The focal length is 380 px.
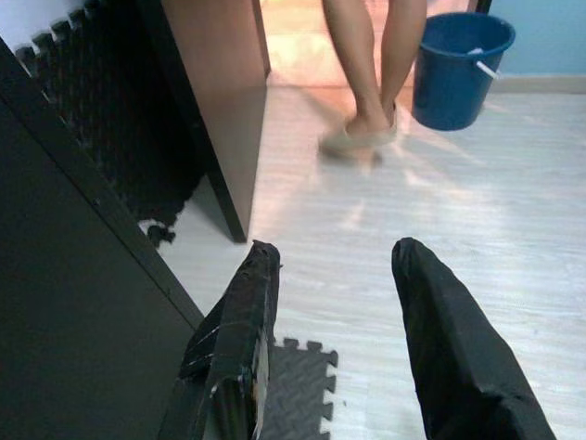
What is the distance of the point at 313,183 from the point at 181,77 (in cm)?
56.8

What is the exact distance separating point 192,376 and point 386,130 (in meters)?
1.084

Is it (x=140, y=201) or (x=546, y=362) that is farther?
(x=140, y=201)

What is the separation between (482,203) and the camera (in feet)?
3.375

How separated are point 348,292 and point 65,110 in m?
0.689

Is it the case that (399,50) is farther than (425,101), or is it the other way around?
(425,101)

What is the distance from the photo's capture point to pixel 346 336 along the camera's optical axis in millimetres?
840

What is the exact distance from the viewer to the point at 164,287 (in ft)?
1.577

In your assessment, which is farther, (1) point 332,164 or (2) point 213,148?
(1) point 332,164

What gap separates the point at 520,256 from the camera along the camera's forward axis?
918 millimetres

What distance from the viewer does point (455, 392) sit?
65mm

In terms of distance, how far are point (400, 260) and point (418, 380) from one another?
30 millimetres

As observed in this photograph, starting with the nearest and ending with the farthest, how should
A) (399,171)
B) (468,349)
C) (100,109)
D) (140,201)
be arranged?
(468,349) → (100,109) → (140,201) → (399,171)

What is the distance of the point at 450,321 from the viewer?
7.1 centimetres

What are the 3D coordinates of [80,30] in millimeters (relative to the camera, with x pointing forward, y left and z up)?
(689, 385, 343)

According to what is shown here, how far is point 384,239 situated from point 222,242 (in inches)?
17.05

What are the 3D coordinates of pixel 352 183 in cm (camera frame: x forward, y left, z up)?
(112.6, -17.9, 10.9)

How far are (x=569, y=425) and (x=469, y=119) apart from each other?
0.866 m

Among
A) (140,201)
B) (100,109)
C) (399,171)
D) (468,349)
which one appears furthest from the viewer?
(399,171)

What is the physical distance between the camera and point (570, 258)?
901mm

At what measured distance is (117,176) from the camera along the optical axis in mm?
826

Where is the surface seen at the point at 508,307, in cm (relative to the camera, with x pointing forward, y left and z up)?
(83.9, -48.1, -19.5)

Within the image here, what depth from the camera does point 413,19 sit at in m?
0.925
